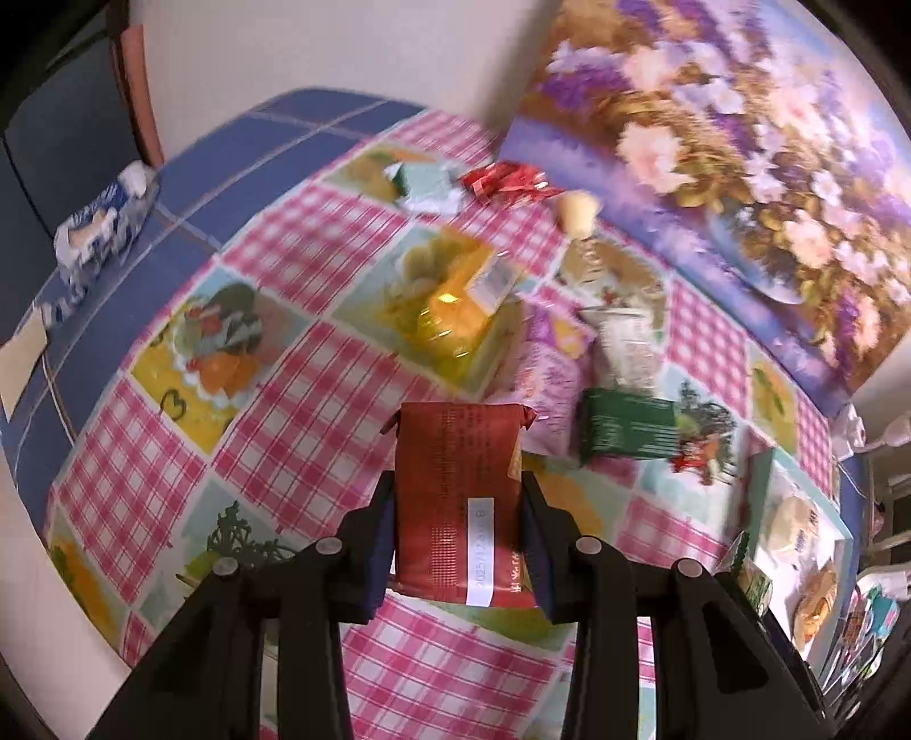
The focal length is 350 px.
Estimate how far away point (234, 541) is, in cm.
16.0
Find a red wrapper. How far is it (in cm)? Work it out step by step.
Location: (456, 453)
Edges: (396, 504), (518, 505)
Span in the image = √((518 − 396)² + (505 − 504)²) = 122 px
Real span ≈ 3.8 cm
Distance from the camera = focal length × real span / span in the image = 350 × 3.8 / 122 = 10.9 cm
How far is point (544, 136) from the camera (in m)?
0.290
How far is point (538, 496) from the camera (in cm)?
9.9
